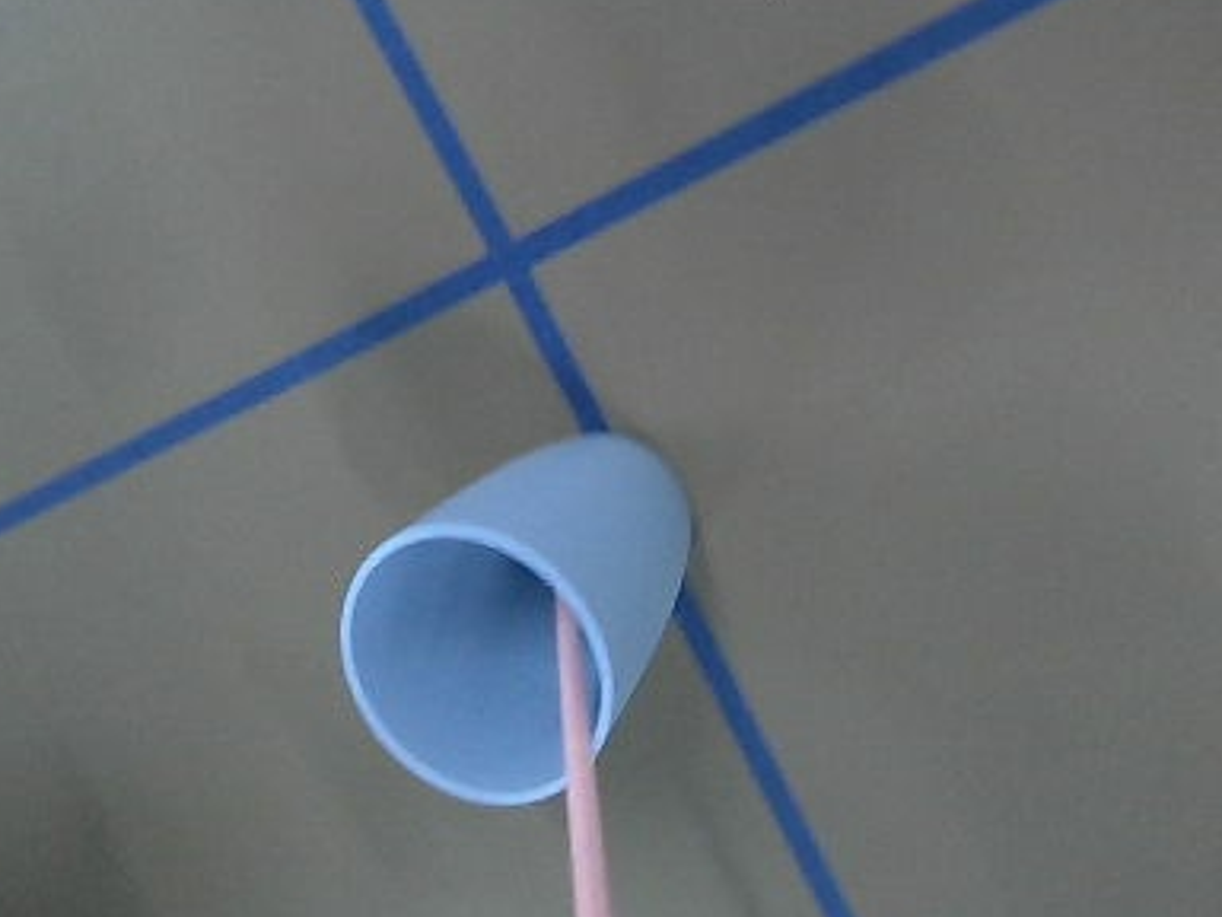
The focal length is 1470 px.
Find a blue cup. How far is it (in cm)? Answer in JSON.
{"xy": [583, 520], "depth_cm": 39.9}
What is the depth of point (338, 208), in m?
0.484
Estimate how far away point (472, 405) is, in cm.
48.7
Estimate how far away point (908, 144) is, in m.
0.407
